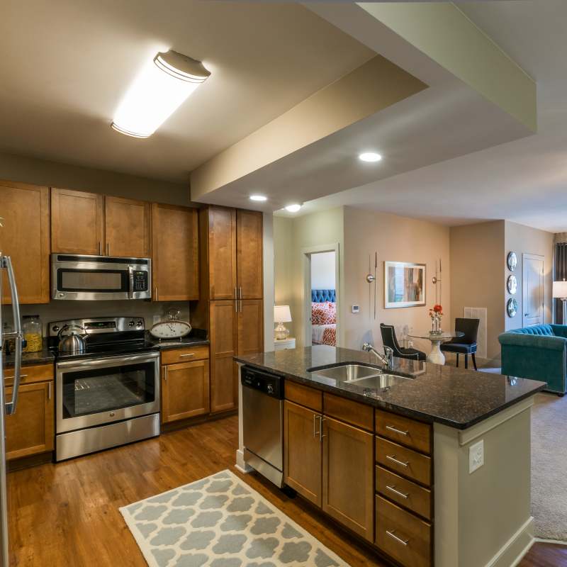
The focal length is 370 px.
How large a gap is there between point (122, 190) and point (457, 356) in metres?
5.43

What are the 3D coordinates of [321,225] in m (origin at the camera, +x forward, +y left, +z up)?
(5.75, -0.58, 0.90)

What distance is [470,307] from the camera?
6957mm

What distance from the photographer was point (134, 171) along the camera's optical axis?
379cm

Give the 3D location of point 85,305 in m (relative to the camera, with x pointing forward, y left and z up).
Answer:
(3.68, 1.95, -0.22)

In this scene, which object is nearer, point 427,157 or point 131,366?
point 427,157

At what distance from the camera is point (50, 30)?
5.59 feet

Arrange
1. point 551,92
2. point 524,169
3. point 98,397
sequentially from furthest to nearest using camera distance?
point 524,169
point 98,397
point 551,92

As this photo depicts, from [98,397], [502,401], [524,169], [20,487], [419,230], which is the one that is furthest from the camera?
[419,230]

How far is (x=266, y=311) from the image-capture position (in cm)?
433

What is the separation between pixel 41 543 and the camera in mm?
2107

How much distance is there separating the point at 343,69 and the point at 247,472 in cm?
278

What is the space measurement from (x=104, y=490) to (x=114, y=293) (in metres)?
1.66

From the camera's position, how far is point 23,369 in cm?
291

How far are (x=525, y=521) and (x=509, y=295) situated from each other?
217 inches

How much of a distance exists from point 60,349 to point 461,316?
258 inches

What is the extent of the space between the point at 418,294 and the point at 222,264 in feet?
13.2

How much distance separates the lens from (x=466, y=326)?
249 inches

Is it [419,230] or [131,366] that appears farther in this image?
[419,230]

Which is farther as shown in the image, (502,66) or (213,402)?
(213,402)

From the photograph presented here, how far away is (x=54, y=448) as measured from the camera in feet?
9.97

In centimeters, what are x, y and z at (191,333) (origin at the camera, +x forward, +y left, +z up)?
(418, 103, -56)

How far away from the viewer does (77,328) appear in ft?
11.6
